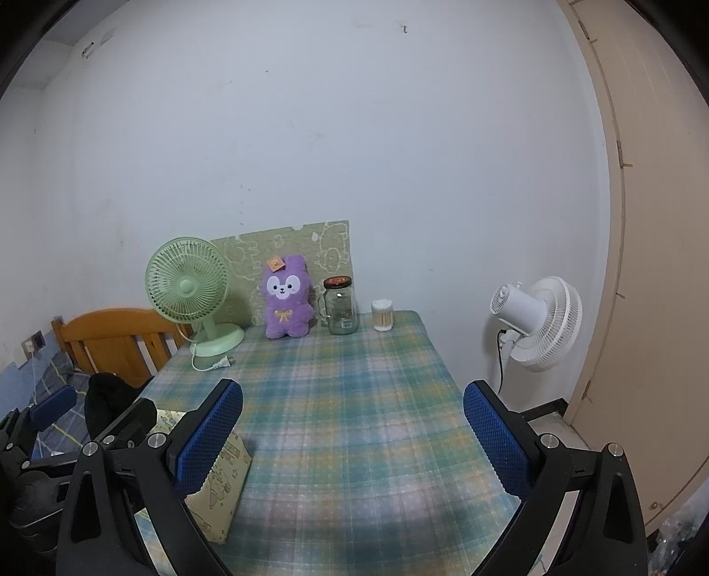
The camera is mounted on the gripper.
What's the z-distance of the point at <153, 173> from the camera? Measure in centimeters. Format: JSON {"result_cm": 61.2}
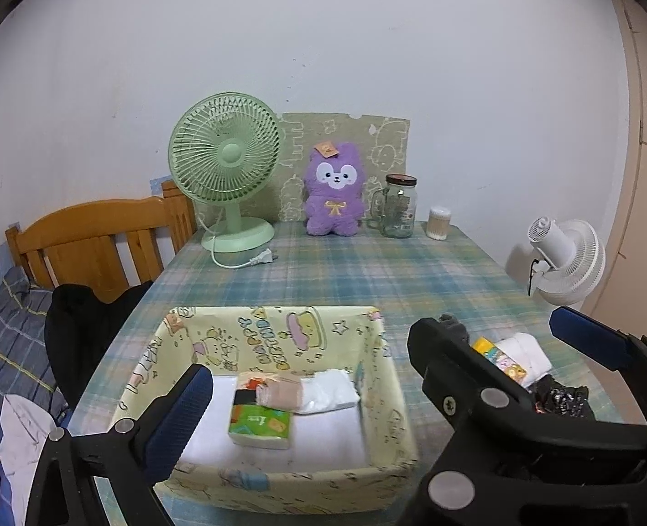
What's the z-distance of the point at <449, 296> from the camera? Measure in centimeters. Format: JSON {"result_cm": 42.8}
